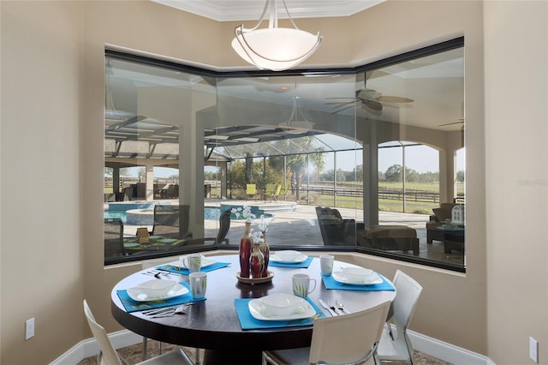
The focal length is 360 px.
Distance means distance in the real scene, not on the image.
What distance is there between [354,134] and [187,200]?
187cm

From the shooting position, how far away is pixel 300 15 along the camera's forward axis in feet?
11.8

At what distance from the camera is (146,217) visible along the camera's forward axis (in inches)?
136

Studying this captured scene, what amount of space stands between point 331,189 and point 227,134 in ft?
4.16

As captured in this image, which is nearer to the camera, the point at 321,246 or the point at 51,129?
the point at 51,129

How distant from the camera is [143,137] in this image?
3379 mm

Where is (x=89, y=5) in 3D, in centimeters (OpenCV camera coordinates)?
(-151, -145, 294)

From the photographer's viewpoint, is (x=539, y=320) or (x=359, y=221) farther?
(x=359, y=221)

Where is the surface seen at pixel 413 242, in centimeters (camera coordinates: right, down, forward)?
(130, 55, 332)

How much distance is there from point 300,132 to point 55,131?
88.3 inches

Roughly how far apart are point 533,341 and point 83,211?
3.31 metres

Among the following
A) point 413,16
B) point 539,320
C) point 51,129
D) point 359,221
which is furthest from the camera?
point 359,221

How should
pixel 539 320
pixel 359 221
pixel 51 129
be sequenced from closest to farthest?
pixel 539 320 → pixel 51 129 → pixel 359 221

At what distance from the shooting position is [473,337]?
278cm

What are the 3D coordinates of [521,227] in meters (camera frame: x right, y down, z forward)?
(1.59, 0.29, 2.30)

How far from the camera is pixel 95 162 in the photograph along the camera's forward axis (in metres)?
2.98

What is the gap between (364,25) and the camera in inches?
137

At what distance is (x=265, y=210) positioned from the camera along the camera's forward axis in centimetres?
388

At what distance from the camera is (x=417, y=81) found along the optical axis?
329 cm

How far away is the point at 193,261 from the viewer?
2281mm

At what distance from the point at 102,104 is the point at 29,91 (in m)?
0.68

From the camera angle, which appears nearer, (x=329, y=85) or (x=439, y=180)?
(x=439, y=180)

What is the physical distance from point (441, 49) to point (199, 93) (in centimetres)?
233
